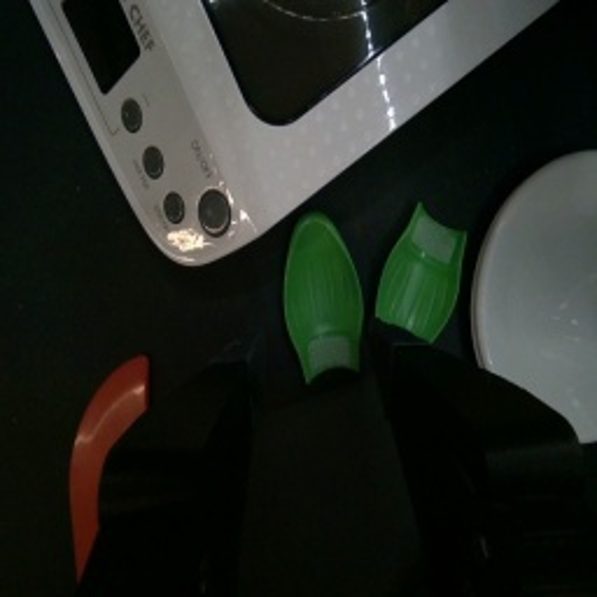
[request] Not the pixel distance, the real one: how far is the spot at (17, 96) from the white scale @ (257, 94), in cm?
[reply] approx. 11.2 centimetres
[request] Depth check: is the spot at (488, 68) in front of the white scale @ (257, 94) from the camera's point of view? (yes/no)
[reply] no
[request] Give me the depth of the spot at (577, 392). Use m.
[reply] approx. 0.168 metres
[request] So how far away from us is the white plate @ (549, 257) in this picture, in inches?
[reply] approx. 6.4 inches
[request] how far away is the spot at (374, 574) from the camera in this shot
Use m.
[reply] approx. 0.181 metres
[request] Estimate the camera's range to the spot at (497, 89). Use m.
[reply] approx. 0.167 metres
